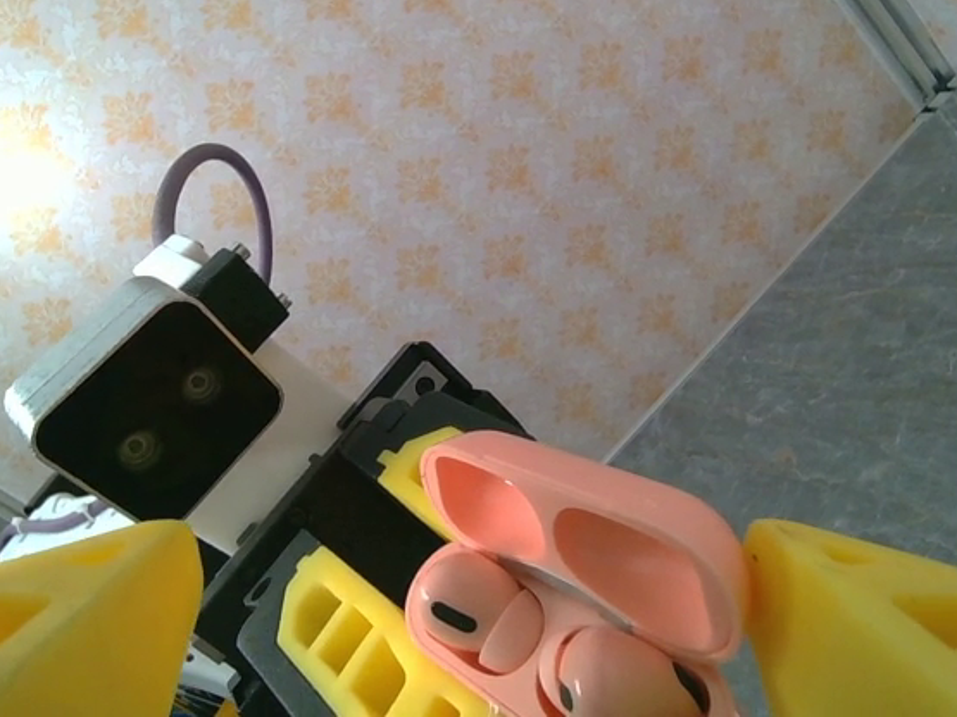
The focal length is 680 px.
How long is the pink earbud at pixel (x=476, y=609)? Use centimetres. Leave out the unit. -> 2.1
Find the true width of the pink earbud at pixel (x=476, y=609). Use centimetres. Leave out the unit. -> 1.4
